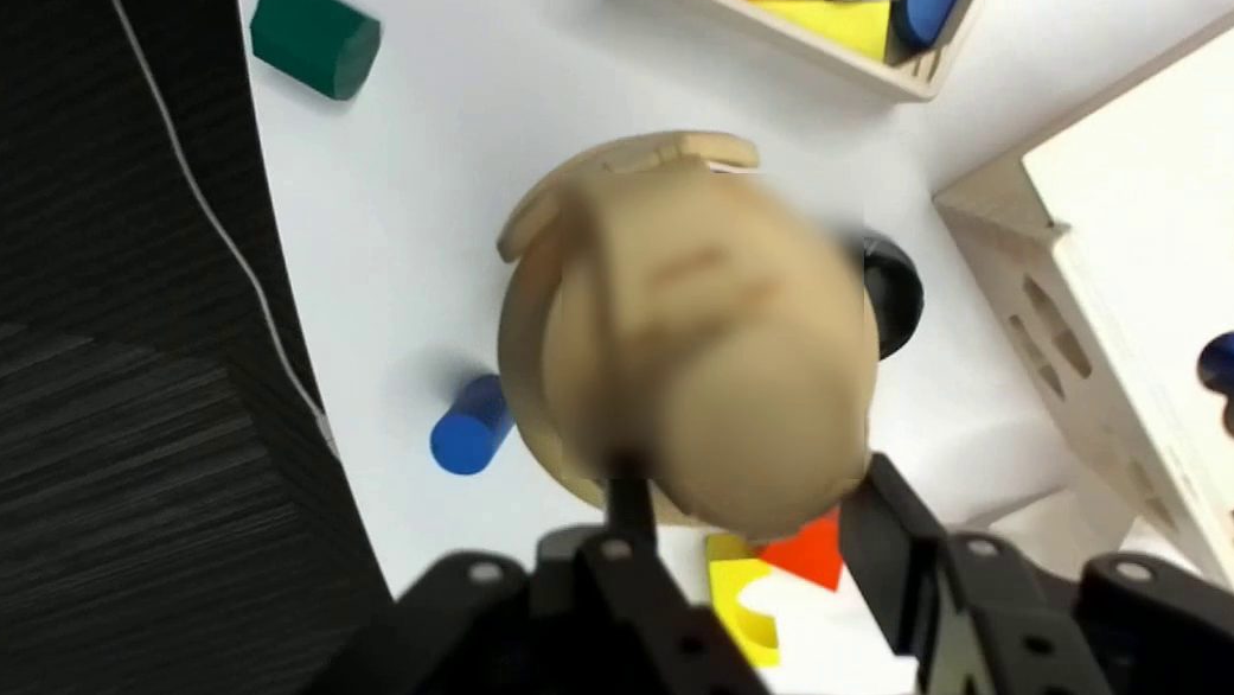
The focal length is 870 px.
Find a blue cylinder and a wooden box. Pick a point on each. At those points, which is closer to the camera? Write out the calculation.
Blue cylinder: pixel (474, 427), depth ≈ 38.0 cm
Wooden box: pixel (1143, 228), depth ≈ 25.7 cm
Depths: 25.7 < 38.0
Closer: wooden box
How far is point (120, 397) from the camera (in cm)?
137.7
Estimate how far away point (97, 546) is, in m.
1.47
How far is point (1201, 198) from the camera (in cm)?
25.3
